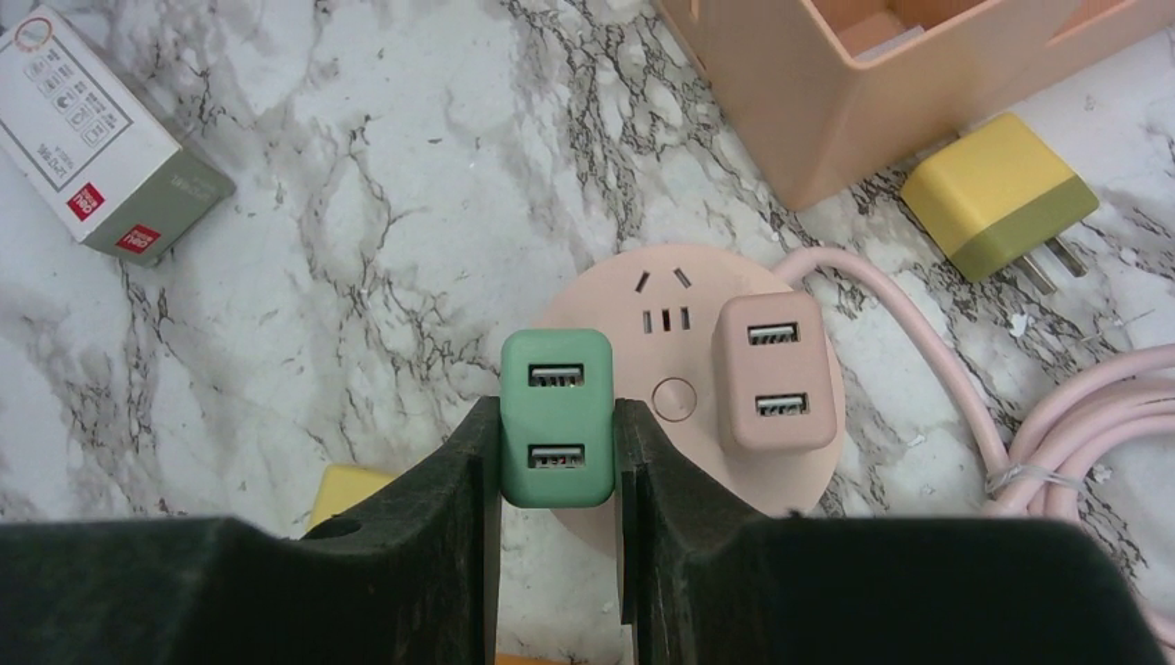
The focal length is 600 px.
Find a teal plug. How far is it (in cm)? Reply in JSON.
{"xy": [556, 360], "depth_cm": 13.6}
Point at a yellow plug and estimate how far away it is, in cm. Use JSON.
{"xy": [996, 194], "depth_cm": 19.9}
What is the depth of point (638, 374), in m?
0.199
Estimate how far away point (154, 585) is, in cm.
3.2
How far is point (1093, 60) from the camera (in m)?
0.226
